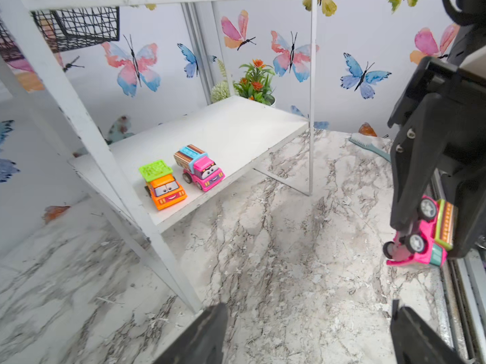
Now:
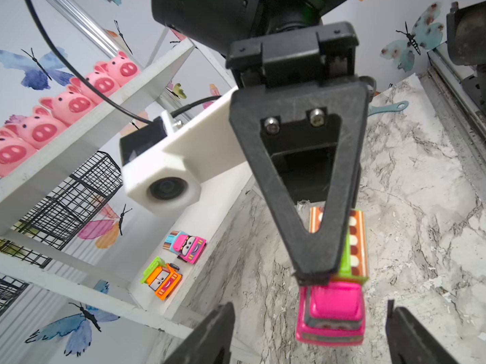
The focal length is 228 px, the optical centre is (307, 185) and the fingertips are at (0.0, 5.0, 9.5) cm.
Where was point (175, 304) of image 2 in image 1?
[170, 221]
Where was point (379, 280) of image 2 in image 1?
[340, 286]
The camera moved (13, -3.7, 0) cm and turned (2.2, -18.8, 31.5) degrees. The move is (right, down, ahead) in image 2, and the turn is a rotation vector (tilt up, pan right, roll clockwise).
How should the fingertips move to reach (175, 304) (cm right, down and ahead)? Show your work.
Same point in image 1: (170, 221)
Lens distortion: small
Without the rotation = (170, 221) rotated by (-2.2, 18.8, -31.5) degrees = (289, 266)
Disparity in x = 289 - 175 = 114 px
Pixels from centre = 289 - 307 = -18 px
Depth = (focal length · move right - pixels from centre · move ahead) / disparity = (228 · 13 - (-18) · 0) / 114 = (2964 - 0) / 114 = 2964 / 114 = 26.0 cm
Right of the camera ≈ -15.2 cm
Down from the camera ≈ 12.8 cm
Offset = (right, down, depth) - fingertips = (-15.2, 12.8, 26.0) - (0.0, 5.0, 9.5) = (-15.2, 7.8, 16.5) cm
Would the fingertips close on that exact spot? no
